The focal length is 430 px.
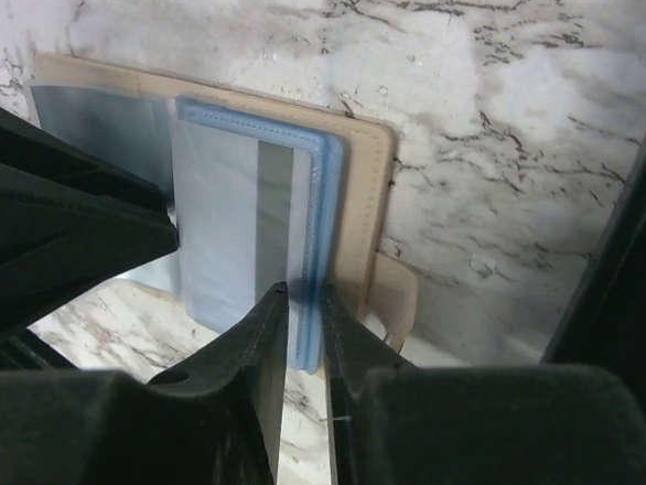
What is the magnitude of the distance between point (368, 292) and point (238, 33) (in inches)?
3.76

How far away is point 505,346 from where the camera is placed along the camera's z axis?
133 mm

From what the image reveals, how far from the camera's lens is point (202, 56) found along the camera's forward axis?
0.147 metres

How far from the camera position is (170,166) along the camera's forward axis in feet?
0.550

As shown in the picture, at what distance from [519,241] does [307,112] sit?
0.073 metres

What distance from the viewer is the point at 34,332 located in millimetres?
331

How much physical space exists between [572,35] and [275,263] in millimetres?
108

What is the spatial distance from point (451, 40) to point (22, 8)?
0.188 metres

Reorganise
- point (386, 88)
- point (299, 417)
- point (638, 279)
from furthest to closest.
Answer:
1. point (299, 417)
2. point (386, 88)
3. point (638, 279)

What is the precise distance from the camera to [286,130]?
0.432ft

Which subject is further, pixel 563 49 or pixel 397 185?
pixel 397 185

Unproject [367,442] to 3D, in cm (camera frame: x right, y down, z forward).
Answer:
(0.3, 1.5, 3.3)

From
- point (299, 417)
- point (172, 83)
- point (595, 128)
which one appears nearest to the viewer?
point (595, 128)

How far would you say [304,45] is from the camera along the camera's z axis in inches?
4.98

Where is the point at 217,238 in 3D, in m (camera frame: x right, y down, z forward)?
(-0.039, -0.001, 0.161)

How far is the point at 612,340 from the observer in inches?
3.26

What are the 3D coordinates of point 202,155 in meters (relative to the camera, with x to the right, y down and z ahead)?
(-0.042, -0.030, 0.150)

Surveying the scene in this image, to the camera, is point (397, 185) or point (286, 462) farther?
point (286, 462)

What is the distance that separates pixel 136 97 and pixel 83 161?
0.032m

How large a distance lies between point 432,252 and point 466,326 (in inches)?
1.05

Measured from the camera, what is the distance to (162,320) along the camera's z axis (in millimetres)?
228

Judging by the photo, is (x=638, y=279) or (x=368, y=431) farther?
(x=638, y=279)

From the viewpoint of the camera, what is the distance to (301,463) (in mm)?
216
